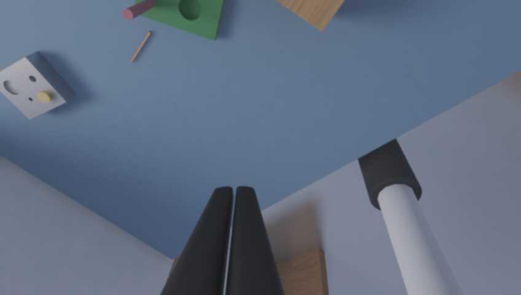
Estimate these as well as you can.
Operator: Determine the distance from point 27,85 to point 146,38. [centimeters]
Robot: 20.6 cm
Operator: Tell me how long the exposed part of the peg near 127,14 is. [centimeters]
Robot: 6.7 cm
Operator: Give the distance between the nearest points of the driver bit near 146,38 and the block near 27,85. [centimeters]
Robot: 12.3 cm
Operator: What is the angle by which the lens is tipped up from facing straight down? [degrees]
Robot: 37 degrees
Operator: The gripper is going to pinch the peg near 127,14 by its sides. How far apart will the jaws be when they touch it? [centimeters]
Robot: 1.2 cm
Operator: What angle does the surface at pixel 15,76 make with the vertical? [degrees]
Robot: 90 degrees
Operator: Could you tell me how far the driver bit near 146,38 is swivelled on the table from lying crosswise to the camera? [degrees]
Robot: 48 degrees
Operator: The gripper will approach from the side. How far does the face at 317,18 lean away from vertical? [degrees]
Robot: 90 degrees
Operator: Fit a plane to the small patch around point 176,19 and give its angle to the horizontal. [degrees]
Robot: 0 degrees
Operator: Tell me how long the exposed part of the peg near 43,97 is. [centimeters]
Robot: 0.7 cm
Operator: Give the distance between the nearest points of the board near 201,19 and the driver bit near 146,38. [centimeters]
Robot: 2.0 cm
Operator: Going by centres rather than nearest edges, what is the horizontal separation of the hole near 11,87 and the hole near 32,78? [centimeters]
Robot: 4.5 cm
